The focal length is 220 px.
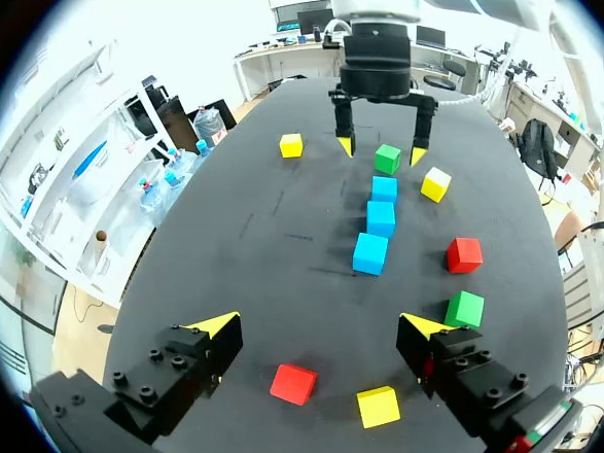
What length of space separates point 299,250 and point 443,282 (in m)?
0.168

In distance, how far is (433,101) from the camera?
182 mm

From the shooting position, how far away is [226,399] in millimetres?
161

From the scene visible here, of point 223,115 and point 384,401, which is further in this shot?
point 223,115

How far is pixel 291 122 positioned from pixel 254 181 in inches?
7.75

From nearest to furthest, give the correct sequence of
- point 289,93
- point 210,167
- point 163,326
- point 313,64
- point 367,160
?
1. point 163,326
2. point 367,160
3. point 210,167
4. point 289,93
5. point 313,64

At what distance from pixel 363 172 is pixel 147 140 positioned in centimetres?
159.6

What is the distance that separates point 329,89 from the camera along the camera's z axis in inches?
21.49

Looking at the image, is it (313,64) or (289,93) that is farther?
(313,64)

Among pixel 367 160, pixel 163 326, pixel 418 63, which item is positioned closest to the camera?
pixel 163 326

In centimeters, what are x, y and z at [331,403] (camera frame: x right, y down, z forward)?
(2.4, 16.1, 14.8)

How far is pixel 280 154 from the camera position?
0.368 metres

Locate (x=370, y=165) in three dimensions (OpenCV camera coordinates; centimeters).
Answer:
(10.5, -9.6, 31.3)

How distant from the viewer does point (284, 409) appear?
15.1 centimetres

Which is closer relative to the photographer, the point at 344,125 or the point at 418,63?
the point at 344,125

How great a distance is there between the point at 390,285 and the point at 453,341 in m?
0.155

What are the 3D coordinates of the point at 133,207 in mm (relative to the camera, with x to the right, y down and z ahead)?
(-1268, -159, 1256)

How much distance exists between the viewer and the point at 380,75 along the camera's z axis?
0.471 feet

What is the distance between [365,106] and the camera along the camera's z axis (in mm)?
442

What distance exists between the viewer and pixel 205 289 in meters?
0.242

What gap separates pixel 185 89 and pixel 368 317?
256.9 centimetres

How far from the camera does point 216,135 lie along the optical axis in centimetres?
183.7

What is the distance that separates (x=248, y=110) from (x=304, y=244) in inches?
107.34
